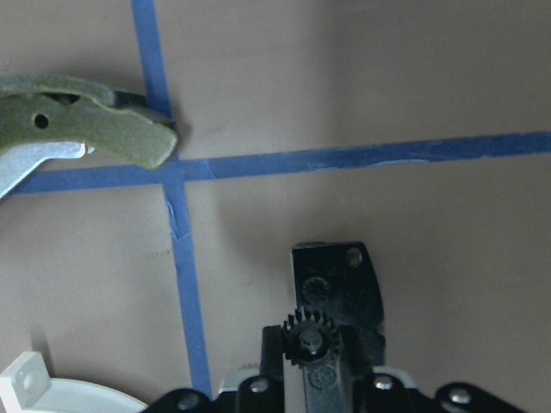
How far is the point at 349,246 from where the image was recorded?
0.605 ft

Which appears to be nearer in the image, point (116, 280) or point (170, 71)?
point (170, 71)

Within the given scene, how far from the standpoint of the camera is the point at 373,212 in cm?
19.0

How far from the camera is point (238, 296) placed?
201 millimetres

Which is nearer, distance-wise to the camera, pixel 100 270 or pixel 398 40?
pixel 398 40

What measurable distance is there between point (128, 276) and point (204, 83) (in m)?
0.102

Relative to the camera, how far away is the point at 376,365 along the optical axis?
19.6cm

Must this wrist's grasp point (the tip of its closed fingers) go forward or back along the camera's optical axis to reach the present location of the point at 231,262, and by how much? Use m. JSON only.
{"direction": "forward", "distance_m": 0.037}

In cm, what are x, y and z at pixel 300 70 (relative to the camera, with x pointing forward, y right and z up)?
(17.7, 1.0, 6.1)

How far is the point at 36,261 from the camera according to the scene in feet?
0.655

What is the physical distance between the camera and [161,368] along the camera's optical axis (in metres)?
0.211

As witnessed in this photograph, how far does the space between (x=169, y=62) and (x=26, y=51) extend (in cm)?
6.5

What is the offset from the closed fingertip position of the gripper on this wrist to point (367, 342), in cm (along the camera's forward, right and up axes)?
(3.4, 3.1, -0.8)

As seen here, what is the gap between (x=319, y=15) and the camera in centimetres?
17.2

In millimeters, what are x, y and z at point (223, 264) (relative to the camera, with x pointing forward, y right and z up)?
(197, -27, -28)

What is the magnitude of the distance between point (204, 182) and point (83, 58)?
0.077 metres

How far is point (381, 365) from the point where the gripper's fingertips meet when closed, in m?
0.057

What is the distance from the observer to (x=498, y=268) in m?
0.194

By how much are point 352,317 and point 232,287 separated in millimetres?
61

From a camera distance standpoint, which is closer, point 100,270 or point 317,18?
point 317,18

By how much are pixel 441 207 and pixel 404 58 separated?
2.77 inches

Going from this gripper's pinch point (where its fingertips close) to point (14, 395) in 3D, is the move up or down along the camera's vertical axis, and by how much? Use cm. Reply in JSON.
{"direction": "down", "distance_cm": 3.1}

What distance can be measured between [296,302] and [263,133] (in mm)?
81

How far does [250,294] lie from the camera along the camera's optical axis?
20.0cm

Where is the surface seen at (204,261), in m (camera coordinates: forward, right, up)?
(0.197, -0.036, -0.027)
